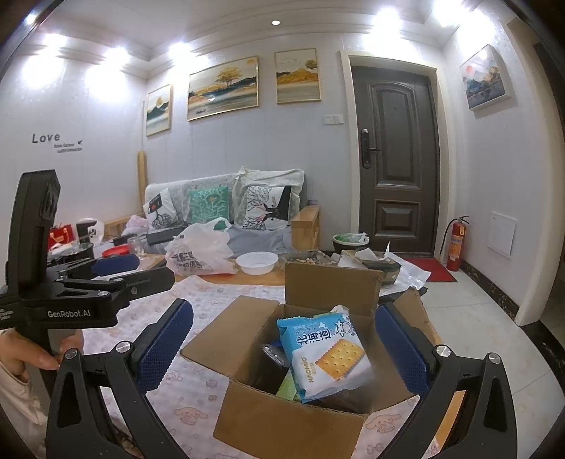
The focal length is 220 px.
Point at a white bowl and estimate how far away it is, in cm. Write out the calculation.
Pixel: (256, 263)
Opposite edges: (237, 263), (275, 263)
Size in the image = 275 - 237 = 38 px
Physical size ≈ 12.9 cm
Distance = focal length · physical size / size in the image = 220 · 12.9 / 38 = 74.7 cm
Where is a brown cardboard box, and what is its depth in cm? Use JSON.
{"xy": [261, 424], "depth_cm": 14.5}
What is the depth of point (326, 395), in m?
0.149
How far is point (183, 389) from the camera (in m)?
0.261
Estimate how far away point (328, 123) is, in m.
1.672
